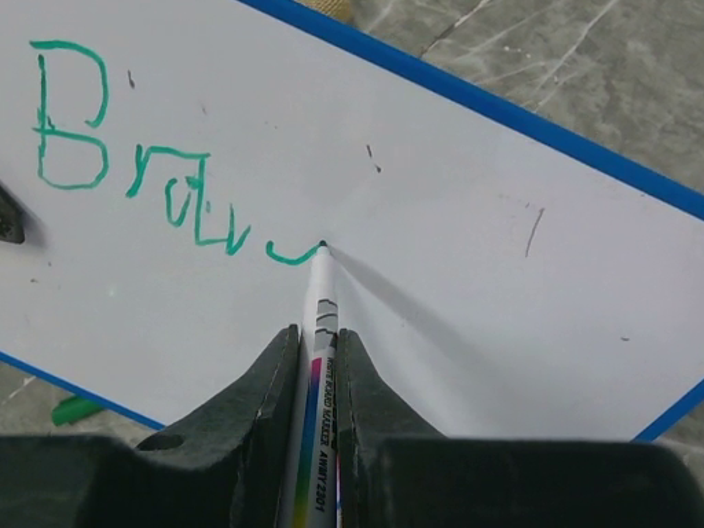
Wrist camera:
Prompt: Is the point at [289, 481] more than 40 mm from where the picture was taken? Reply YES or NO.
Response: YES

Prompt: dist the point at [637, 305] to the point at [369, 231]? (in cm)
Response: approximately 9.2 cm

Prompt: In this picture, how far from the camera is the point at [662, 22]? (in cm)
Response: approximately 29.9 cm

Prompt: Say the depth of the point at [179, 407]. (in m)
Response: approximately 0.252 m

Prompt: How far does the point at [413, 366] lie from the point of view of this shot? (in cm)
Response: approximately 21.6 cm

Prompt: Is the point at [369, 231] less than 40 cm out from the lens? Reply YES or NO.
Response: YES

